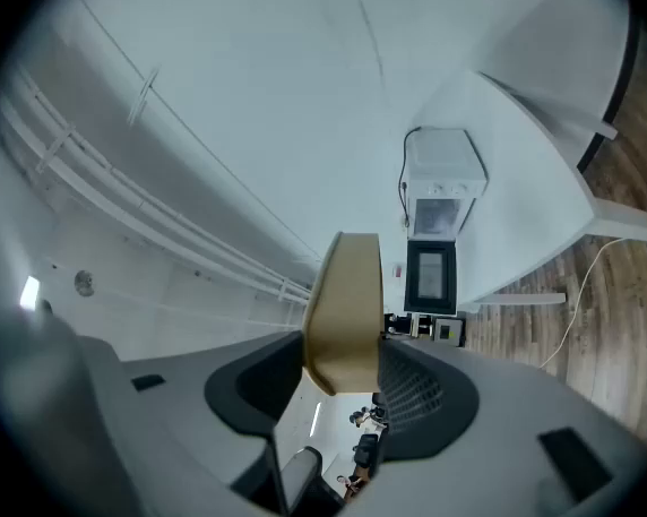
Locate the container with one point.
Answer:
(344, 311)

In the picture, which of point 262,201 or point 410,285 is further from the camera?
point 262,201

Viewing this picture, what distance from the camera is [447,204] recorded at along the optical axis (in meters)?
0.61

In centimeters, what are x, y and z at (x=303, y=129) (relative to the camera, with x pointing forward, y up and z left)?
(76.1, 67.4, 11.6)

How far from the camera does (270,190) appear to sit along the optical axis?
1.34 metres

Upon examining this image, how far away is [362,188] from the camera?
107.2 centimetres

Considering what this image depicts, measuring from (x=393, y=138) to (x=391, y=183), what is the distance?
318mm

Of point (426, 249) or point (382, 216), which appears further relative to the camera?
point (382, 216)

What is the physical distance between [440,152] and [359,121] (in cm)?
40.1

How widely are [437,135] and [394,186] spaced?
446 millimetres

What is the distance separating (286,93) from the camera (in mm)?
584

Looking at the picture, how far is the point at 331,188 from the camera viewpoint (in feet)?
3.77

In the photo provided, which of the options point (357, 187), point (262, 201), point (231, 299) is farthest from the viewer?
point (231, 299)

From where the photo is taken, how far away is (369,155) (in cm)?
81.7

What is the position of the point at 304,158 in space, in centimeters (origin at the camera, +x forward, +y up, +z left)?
(95.3, 61.0, 12.3)

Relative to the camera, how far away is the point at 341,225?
5.271 feet

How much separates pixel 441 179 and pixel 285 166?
955 mm

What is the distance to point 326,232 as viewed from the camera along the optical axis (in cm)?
182.4
